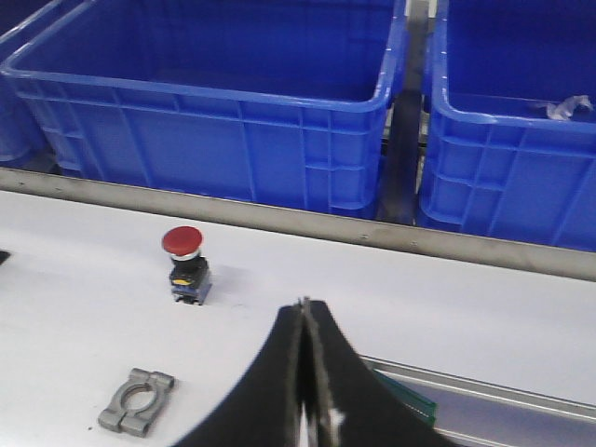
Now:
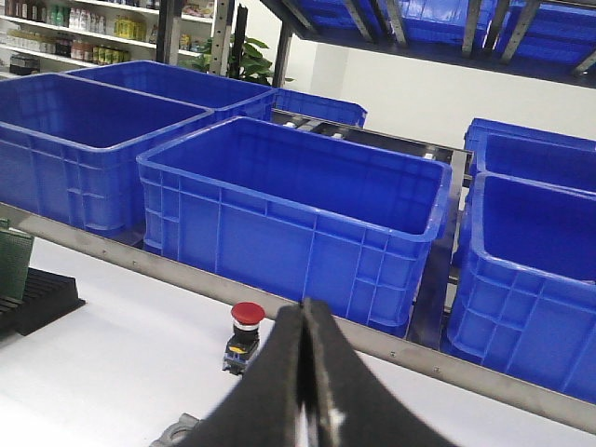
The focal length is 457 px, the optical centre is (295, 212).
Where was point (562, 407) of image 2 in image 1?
[552, 258]
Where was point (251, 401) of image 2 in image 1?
on the gripper
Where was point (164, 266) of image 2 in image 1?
[91, 189]
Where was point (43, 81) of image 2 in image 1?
out of view
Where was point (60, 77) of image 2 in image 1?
out of view
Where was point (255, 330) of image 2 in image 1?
[197, 256]
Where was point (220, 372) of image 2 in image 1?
[173, 305]
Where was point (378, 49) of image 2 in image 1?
out of view
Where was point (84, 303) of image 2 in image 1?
[7, 255]
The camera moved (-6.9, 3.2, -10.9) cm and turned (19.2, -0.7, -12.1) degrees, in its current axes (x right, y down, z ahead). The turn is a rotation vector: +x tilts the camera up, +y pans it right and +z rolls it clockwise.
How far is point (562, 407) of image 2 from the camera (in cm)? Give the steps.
Match in image 1: (552, 258)
Lens distortion: small
Without the rotation = (552, 258) rotated by (-19.2, 0.7, 12.1) degrees = (556, 488)
Disparity in y = 488 - 407 = 81 px
Pixels from centre = 488 - 212 = 276 px
Depth = (focal length * move down - pixels from centre * move ahead) / disparity = (457 * 3.2 - 276 * (-10.9)) / 81 = (1462.4 - (-3008.4)) / 81 = 4470.8 / 81 = 55.2 cm
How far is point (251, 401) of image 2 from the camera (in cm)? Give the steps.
Match in image 1: it moves with the camera, so can't triangulate
Depth by eye ~ 7.3 cm
